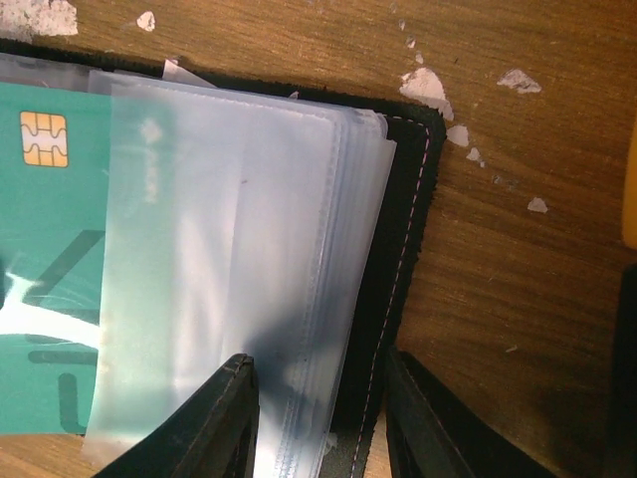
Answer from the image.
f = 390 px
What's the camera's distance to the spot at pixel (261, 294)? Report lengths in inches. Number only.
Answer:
3.4
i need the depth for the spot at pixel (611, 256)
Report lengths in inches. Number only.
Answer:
3.4
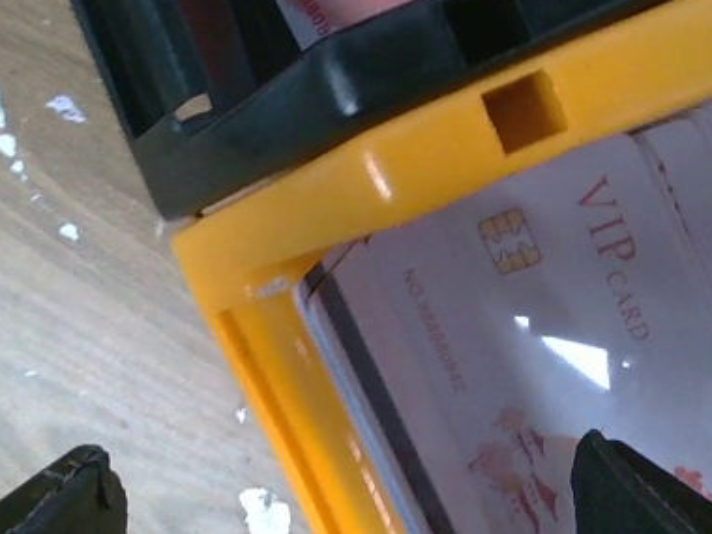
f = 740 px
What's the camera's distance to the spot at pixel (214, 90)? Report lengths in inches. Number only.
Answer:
4.3
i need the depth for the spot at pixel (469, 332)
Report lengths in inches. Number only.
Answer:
5.7
